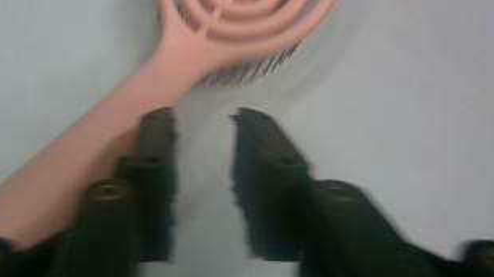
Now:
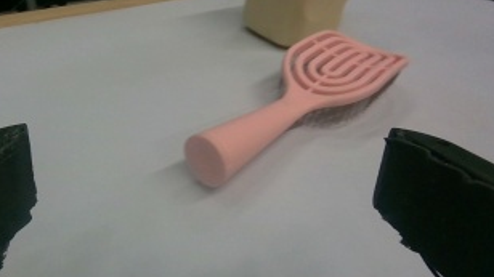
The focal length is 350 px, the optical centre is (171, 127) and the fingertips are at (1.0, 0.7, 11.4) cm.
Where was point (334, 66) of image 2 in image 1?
out of view
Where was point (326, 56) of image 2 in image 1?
out of view
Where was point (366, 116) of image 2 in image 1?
[293, 55]
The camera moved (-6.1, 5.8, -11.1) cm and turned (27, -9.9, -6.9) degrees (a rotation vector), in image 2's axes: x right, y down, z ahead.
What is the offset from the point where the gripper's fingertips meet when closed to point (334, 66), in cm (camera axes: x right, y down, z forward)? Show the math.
Match in image 1: out of view, so can't triangulate
Depth by eye: about 26.6 cm
Right of the camera = (x - centre x) * depth / focal length = (334 - 171) * 26.6 / 350 = 12.4 cm
Down from the camera = (y - centre y) * depth / focal length = (66 - 127) * 26.6 / 350 = -4.6 cm
From the fingertips = (right, down, depth) - fingertips = (12.4, -4.6, 26.6) - (1.0, 0.7, 11.4) = (11.4, -5.3, 15.2) cm
If I closed now, would that point be between the fingertips? no
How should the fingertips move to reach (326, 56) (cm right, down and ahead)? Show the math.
Match in image 1: out of view, so can't triangulate
Depth by eye: about 27.5 cm
Right of the camera = (x - centre x) * depth / focal length = (326 - 171) * 27.5 / 350 = 12.2 cm
Down from the camera = (y - centre y) * depth / focal length = (56 - 127) * 27.5 / 350 = -5.6 cm
From the fingertips = (right, down, depth) - fingertips = (12.2, -5.6, 27.5) - (1.0, 0.7, 11.4) = (11.2, -6.3, 16.1) cm
If I closed now, would that point be between the fingertips? no
